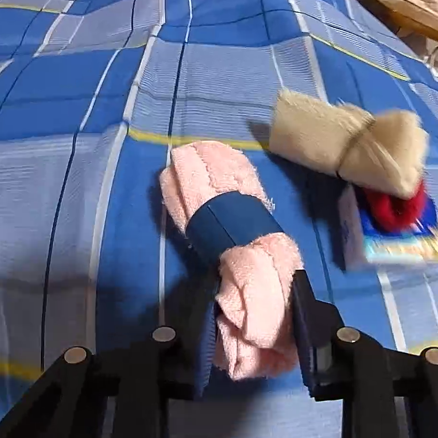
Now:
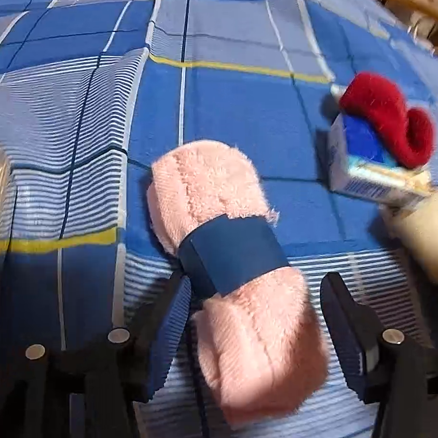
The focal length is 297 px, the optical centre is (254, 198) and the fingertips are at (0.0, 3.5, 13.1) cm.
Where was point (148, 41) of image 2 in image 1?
[127, 114]
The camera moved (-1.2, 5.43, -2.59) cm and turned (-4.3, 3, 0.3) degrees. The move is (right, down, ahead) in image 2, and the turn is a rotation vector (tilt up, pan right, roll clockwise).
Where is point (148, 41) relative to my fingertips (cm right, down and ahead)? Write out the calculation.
Match in image 1: (127, 114)
Lens distortion: too large to triangulate
Estimated depth: about 19.9 cm
Right of the camera: about -8.3 cm
Down from the camera: about -12.3 cm
Offset = (right, down, depth) - fingertips = (-8.3, -12.3, 19.9) - (0.0, 3.5, 13.1) = (-8.3, -15.8, 6.8) cm
Is that point where the fingertips would close? no
